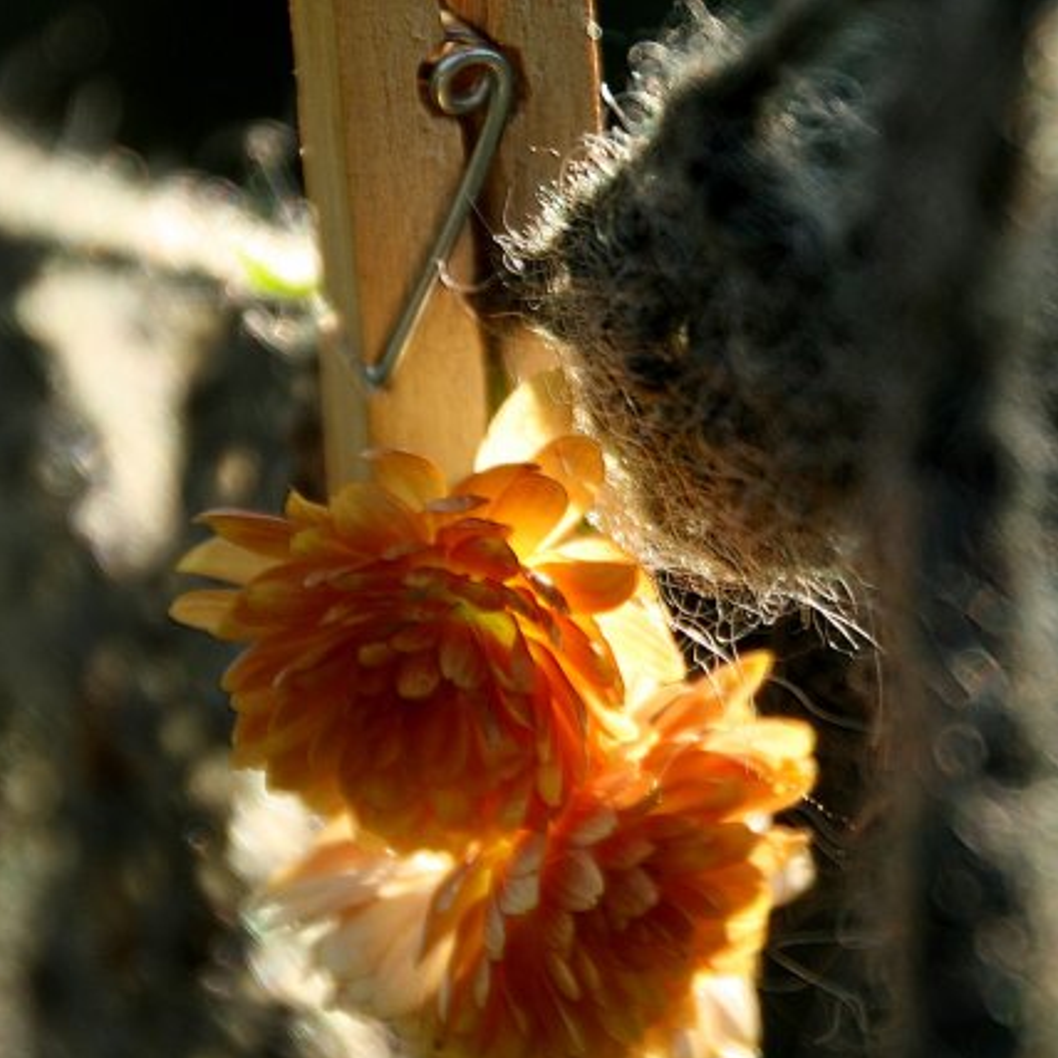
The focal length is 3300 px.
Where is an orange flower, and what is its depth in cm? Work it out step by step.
Pixel: (583, 913)
Edges: (355, 1007), (811, 784)
Span in the image = √((811 − 355)² + (1007 − 784)²) = 508 px
Physical span ≈ 3.0 cm
Depth = focal length × physical span / span in the image = 3300 × 3.0 / 508 = 19.5 cm
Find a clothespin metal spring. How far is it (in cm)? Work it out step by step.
Pixel: (449, 97)
Edges: (385, 387), (486, 40)
Span in the image = √((486 − 385)² + (387 − 40)²) = 361 px
Physical span ≈ 2.2 cm
Depth = focal length × physical span / span in the image = 3300 × 2.2 / 361 = 20.1 cm
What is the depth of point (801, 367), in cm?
18.7
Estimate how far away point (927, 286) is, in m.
0.181
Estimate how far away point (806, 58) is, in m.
0.191
